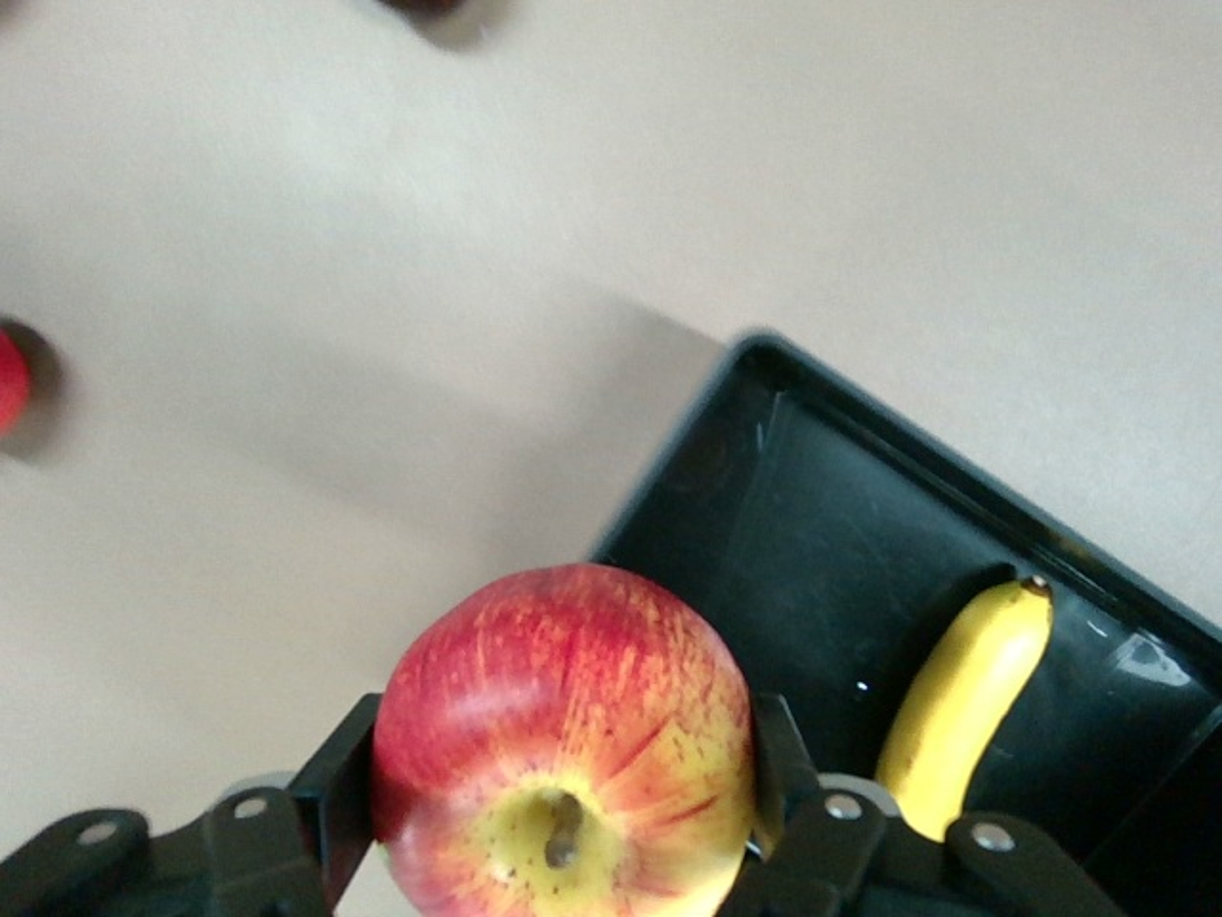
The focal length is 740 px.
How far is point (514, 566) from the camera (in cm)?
39.8
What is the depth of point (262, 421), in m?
0.40
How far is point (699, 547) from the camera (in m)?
0.38
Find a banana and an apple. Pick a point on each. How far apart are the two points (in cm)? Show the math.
Banana: pixel (974, 677), depth ≈ 33.8 cm
Apple: pixel (562, 772), depth ≈ 12.0 cm
Gap in the image plane ≈ 17.9 cm
Depth gap = 33.8 - 12.0 = 21.8 cm
Total distance = sqrt(gap in the image plane^2 + depth gap^2) = sqrt(17.9^2 + 21.8^2) = 28.2 cm
